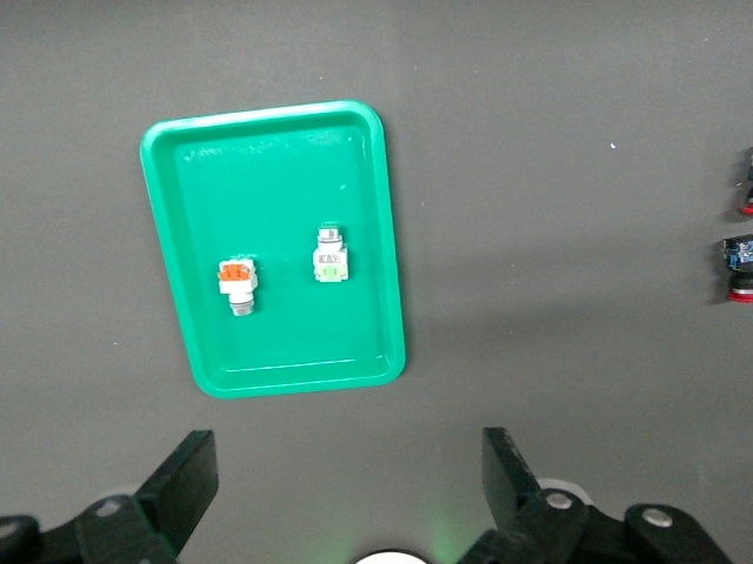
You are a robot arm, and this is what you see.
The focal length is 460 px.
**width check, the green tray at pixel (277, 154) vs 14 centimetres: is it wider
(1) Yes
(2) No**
1

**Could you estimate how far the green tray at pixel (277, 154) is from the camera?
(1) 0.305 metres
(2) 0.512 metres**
2

